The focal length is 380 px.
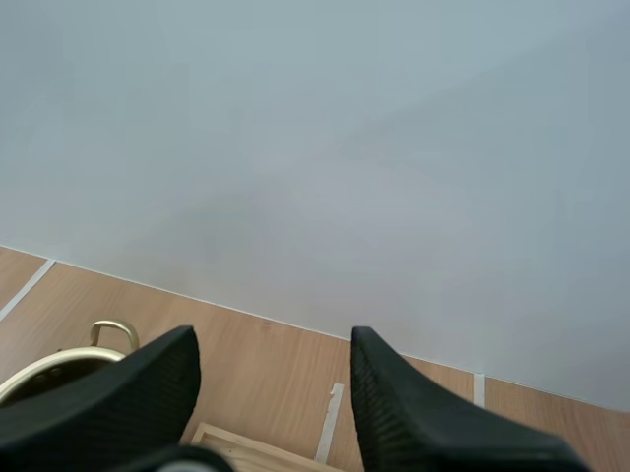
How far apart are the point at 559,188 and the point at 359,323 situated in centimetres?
26.5

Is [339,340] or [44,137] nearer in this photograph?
[44,137]

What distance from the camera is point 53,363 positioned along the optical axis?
38.6 centimetres

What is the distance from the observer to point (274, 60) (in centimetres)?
24.8

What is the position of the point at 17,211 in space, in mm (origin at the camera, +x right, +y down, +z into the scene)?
(-388, -36, 488)

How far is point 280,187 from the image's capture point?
32.9 centimetres

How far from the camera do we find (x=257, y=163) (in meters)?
0.32

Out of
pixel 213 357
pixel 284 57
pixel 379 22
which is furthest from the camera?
pixel 213 357

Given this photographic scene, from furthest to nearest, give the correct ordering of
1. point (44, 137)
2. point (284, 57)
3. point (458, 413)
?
point (44, 137)
point (284, 57)
point (458, 413)

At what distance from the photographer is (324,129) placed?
27.5 cm

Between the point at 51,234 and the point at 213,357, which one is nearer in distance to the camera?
the point at 213,357

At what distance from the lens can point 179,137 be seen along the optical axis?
318 mm

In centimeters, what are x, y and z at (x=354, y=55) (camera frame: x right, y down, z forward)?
(2.3, -11.3, 23.1)

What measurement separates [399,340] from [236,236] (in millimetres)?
231

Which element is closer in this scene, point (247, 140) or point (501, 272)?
point (247, 140)

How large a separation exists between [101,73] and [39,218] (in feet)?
0.95

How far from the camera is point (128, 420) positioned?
8.7 centimetres

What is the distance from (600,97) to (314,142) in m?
0.18

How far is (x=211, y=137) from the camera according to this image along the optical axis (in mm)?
309

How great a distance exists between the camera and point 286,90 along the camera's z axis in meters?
0.26

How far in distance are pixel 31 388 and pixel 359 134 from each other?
401 millimetres

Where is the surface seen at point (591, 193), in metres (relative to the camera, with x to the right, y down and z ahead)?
(0.185, -0.032, 0.255)

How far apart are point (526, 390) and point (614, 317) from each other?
0.544 ft
